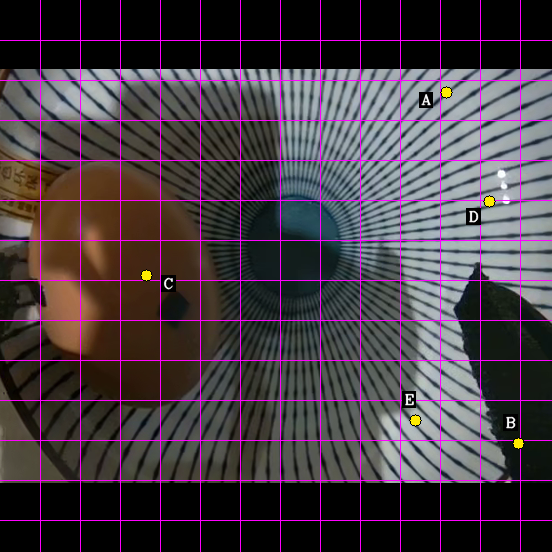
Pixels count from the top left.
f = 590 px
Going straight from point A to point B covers 11.0 cm.
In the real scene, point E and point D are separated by 7.0 cm, point to point.
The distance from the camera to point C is 11.5 cm.
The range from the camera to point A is 17.9 cm.
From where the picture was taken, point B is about 10.5 cm away.
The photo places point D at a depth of 18.8 cm.
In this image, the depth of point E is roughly 18.7 cm.
